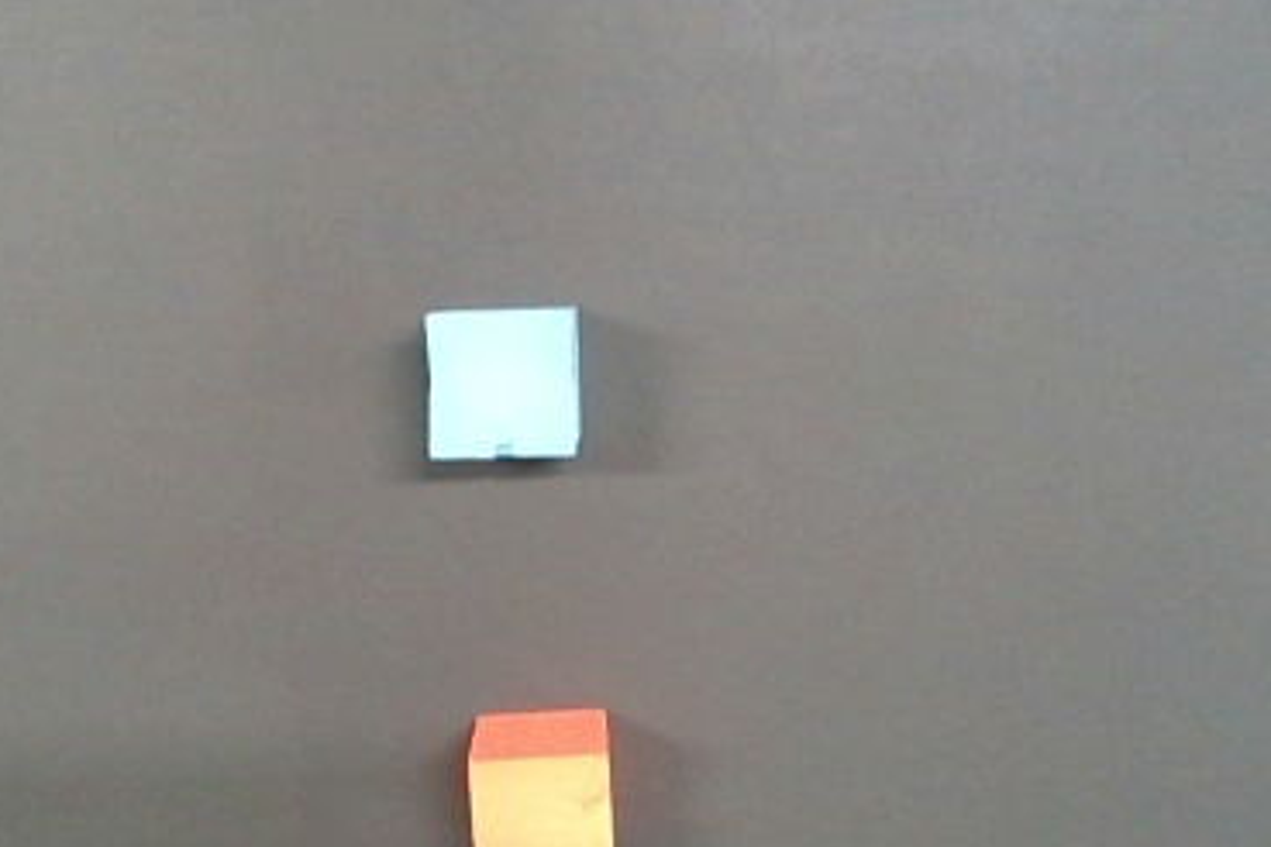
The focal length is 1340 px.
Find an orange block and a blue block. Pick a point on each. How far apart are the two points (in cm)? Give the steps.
Orange block: at (545, 841), depth ≈ 57.1 cm
Blue block: at (497, 366), depth ≈ 54.0 cm
Difference in the image plane ≈ 20.1 cm
Depth difference = 57.1 − 54.0 = 3.1 cm
Distance = √(difference in the image plane² + depth difference²) = √(20.1² + 3.1²) = 20.3 cm
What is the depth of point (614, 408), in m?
0.600
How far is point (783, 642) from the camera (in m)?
0.610
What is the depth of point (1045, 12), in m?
0.561
